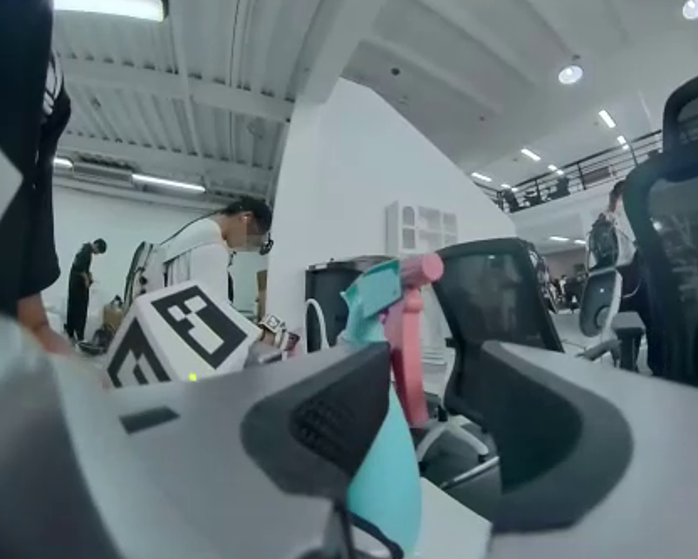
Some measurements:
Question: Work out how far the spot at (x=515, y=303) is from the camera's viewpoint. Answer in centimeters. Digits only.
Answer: 54.8

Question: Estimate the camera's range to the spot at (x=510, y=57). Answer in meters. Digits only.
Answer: 2.751

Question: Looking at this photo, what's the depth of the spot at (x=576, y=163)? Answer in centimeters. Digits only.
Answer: 353.5

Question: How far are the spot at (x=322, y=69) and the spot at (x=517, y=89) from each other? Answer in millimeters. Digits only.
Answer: 4770

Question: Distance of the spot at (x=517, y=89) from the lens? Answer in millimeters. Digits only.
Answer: 3443

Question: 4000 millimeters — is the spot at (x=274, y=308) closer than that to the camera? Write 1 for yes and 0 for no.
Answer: 1

